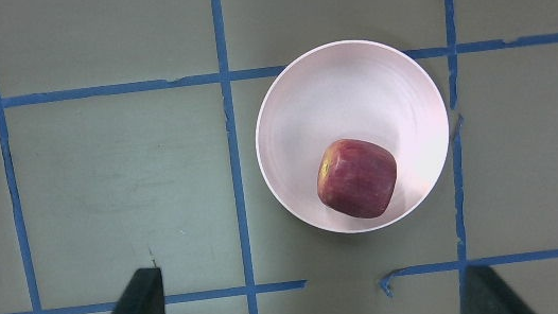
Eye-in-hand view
### If I tell the robot to shift its gripper leftward in the camera frame, will that help it reach the apple?
No.

### If this photo were rotated a quarter turn clockwise, which part would the bowl near (x=363, y=90) end up in, top or bottom?
Bottom.

